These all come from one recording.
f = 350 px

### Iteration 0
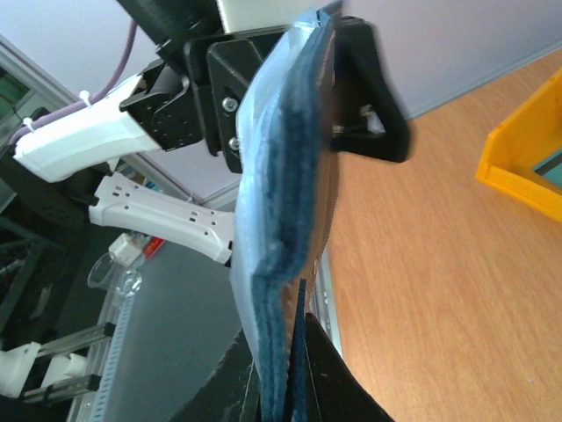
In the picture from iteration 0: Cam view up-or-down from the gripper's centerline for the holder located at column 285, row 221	up

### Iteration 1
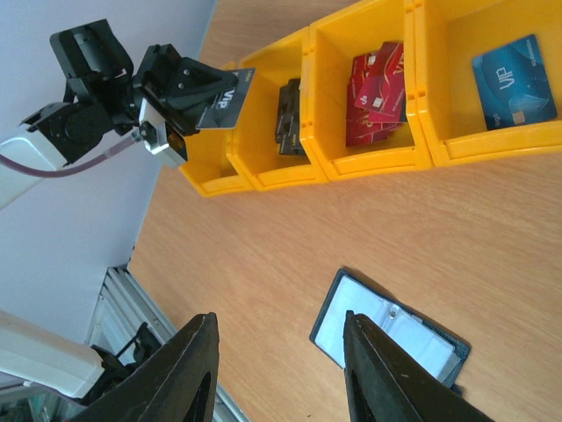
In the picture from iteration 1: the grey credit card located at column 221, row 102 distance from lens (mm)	389
